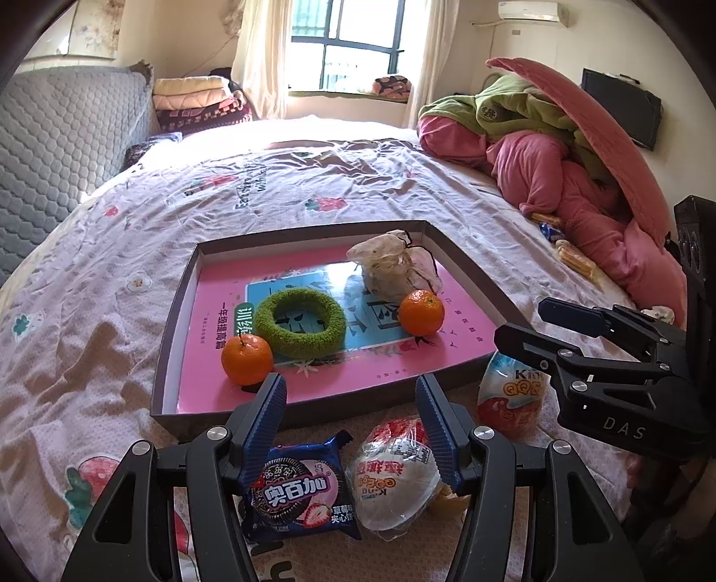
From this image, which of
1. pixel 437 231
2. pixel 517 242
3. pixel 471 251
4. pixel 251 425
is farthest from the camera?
pixel 517 242

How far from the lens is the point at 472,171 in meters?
0.772

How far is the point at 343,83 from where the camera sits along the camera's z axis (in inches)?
102.73

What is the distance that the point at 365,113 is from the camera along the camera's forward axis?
2.380 meters

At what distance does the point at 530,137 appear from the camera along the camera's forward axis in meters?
0.523

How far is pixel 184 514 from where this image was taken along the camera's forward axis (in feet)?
0.356

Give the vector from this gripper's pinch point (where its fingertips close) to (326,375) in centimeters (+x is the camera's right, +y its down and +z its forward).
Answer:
(-2.1, 1.6, 7.2)

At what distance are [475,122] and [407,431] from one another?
3.359ft

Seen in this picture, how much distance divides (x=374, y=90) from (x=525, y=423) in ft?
10.154

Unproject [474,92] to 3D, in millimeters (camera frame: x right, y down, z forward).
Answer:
(1447, -2569, 2330)

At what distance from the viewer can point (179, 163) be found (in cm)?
59.7

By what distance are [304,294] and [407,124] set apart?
3.057m

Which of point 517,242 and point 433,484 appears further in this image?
point 517,242

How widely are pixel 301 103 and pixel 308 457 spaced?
2925mm

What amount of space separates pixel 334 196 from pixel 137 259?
1.134ft

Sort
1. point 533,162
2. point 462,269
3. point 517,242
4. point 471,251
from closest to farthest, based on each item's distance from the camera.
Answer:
point 462,269, point 471,251, point 517,242, point 533,162

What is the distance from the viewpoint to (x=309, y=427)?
173 mm

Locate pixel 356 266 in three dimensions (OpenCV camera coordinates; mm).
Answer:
(3, -46, 312)

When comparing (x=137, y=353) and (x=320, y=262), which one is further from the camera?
(x=320, y=262)

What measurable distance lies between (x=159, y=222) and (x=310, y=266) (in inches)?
11.42

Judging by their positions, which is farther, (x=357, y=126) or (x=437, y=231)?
(x=357, y=126)

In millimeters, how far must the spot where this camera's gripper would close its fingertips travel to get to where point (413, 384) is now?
61

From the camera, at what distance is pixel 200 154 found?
2.185ft

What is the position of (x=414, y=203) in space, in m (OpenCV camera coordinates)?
(0.114, -0.195, 0.487)

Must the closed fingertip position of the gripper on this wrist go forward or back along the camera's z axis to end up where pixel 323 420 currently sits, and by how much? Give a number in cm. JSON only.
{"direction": "forward", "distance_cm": 4.3}

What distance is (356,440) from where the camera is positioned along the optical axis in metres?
0.169

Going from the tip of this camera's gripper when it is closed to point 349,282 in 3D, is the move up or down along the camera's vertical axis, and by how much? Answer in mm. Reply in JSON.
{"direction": "up", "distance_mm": 61}
